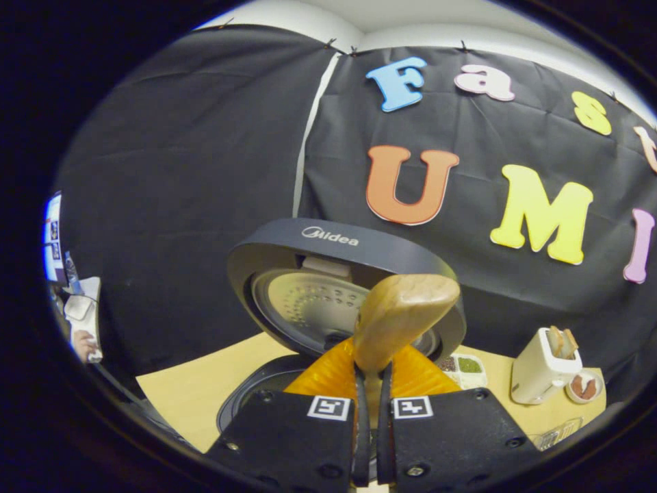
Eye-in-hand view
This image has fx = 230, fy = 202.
When the surface at (358,103) and the wooden spoon seen at (400,318) are compared by camera distance, the farther is the surface at (358,103).
In the comparison between the surface at (313,331) and the surface at (253,256), the closer to the camera is the surface at (253,256).
Along the camera's viewing axis, the surface at (298,159) is 0.881 meters out.
Looking through the camera, the surface at (523,154) is about 0.453 meters away.
The estimated distance from the surface at (511,207) to the wooden spoon seen at (400,318) is 0.730 meters.
The depth of the surface at (511,207) minus the depth of the surface at (235,262) comes out to 0.342 meters.
